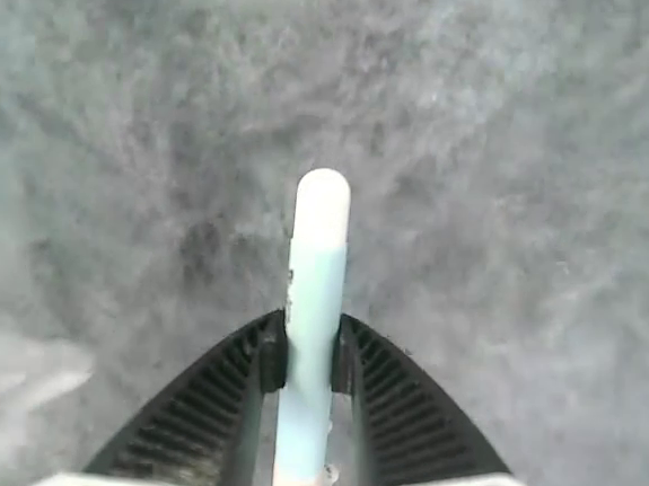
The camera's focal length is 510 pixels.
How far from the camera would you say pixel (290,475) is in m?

0.135 m.

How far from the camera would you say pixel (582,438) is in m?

0.162 m.

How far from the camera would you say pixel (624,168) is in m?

0.132 m.

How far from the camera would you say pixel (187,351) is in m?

0.159 m.

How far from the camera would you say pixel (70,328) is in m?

0.159 m.

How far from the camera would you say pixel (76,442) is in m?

0.174 m.

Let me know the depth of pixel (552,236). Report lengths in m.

0.140 m.

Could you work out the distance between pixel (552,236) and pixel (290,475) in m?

0.096 m.

